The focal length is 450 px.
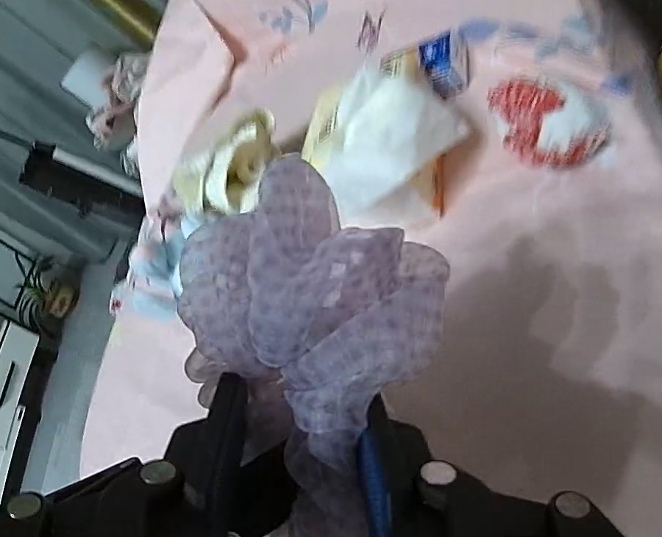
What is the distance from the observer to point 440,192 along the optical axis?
273 millimetres

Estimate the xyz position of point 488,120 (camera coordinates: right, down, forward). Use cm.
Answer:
(10.6, -9.9, 28.0)

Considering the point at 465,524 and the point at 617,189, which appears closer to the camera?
the point at 465,524

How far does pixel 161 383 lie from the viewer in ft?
1.220

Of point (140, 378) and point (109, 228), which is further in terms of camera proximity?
point (109, 228)

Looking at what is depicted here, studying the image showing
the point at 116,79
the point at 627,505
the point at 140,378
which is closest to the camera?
the point at 627,505

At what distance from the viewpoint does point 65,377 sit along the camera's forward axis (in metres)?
1.823

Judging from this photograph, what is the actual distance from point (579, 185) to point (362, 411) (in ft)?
0.603

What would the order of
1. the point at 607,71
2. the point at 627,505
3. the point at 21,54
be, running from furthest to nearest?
the point at 21,54 → the point at 607,71 → the point at 627,505

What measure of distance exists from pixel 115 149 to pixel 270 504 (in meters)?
0.906

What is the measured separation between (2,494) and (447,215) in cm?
226.2

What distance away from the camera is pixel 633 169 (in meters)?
0.191

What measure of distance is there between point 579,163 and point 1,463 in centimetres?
231.8

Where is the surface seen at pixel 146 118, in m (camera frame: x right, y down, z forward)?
(-0.316, -0.263, 0.710)

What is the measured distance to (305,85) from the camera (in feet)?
1.618

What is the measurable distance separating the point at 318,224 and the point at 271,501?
0.222 feet

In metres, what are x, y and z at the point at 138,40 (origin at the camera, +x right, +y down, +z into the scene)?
(-0.566, -0.691, 1.149)

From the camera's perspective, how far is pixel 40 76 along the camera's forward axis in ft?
4.088

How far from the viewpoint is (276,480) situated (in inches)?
4.04

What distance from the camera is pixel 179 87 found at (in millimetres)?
682

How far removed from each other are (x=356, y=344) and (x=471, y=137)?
0.233 metres

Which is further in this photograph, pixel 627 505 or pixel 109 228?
pixel 109 228

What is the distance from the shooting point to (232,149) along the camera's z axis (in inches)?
13.42
